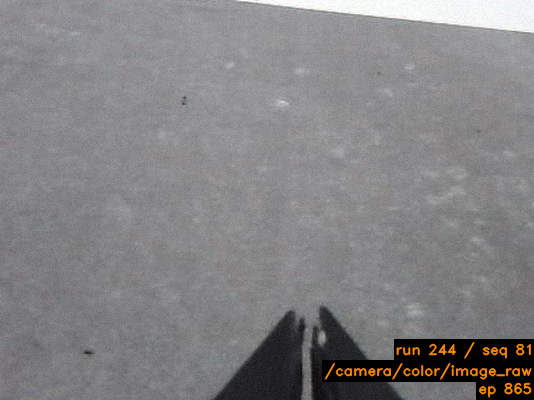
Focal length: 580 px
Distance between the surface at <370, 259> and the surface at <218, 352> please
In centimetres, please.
10.5
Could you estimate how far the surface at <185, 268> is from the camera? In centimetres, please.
30.6
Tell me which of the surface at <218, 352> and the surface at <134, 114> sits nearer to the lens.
surface at <218, 352>
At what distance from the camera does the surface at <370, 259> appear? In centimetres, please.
32.3
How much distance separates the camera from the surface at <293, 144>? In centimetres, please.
42.5
